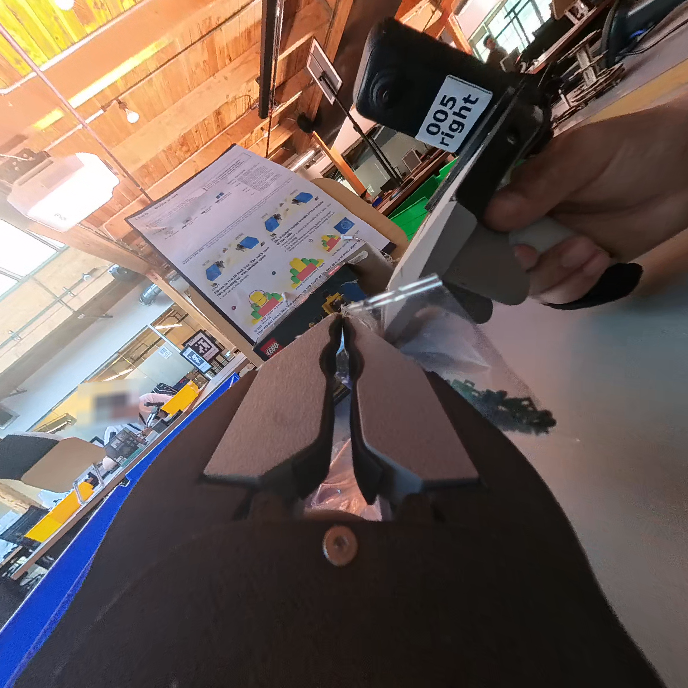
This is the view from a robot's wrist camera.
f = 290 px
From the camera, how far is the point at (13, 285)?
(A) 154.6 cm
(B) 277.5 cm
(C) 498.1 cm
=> C
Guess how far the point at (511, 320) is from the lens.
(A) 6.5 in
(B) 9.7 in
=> B
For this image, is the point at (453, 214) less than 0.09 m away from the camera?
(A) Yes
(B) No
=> B
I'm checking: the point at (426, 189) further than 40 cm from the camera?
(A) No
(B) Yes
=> B
